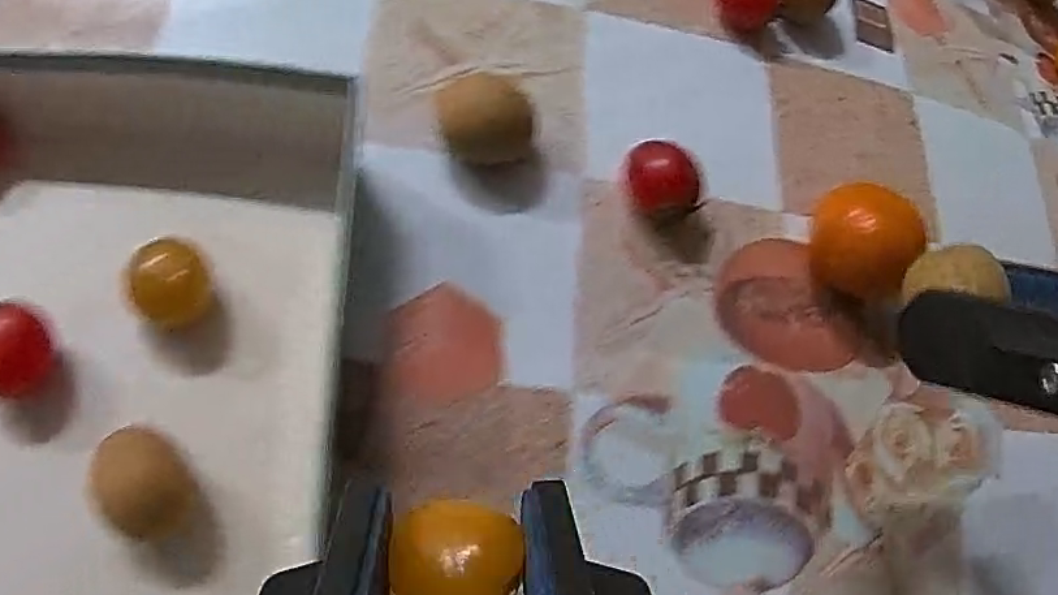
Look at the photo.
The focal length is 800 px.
the tan round fruit at pixel column 482, row 111, width
(A) 5.5 cm
(B) 2.7 cm
Answer: (B)
What distance separates the red tomato at pixel column 11, row 345 from the camera?
(A) 27.5 cm
(B) 16.7 cm
Answer: (B)
Checking: how far is the large orange at pixel column 864, row 235 from my camera right now?
(A) 31.7 cm
(B) 8.6 cm
(C) 13.3 cm
(D) 20.5 cm
Answer: (D)
